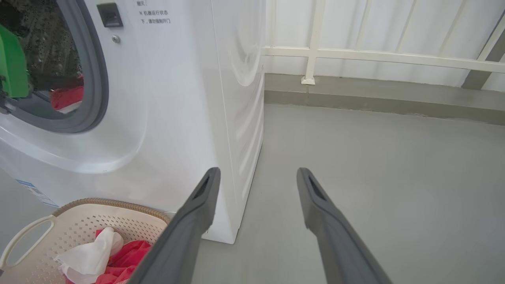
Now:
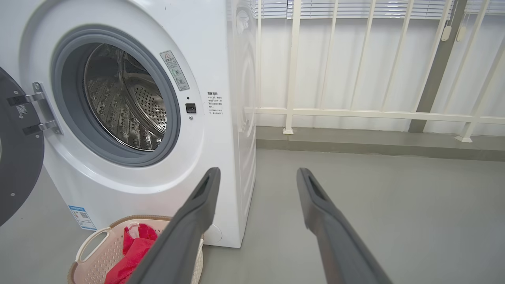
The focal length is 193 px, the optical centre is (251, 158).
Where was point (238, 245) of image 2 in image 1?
[231, 241]
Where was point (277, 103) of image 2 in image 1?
[297, 41]
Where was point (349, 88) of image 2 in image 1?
[397, 20]
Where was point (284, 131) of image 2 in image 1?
[303, 80]
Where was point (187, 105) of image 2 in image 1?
[101, 8]
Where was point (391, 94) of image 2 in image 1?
[453, 32]
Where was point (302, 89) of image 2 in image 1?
[330, 20]
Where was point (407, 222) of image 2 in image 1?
[462, 214]
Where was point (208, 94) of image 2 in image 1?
out of view
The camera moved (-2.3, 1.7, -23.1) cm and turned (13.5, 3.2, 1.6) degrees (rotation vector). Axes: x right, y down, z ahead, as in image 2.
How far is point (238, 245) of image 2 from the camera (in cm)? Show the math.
In image 1: (231, 241)
Lens distortion: small
With the camera's turn undone = (231, 241) rotated by (-13.5, -3.2, -1.6) degrees = (220, 304)
Shift in y = 304 - 245 = 59 px
Pixels from centre = 304 - 158 = 146 px
Depth = (focal length * move down - pixels from centre * move ahead) / shift = (193 * 1.7 - 146 * (-23.1)) / 59 = (328.1 - (-3372.6)) / 59 = 3700.7 / 59 = 62.7 cm
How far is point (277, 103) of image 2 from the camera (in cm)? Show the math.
In image 1: (297, 41)
Lens distortion: small
With the camera's turn undone = (297, 41) rotated by (-13.5, -3.2, -1.6) degrees = (279, 96)
Shift in y = 96 - 103 = -7 px, too small to triangulate
Estimated depth: about 142.2 cm
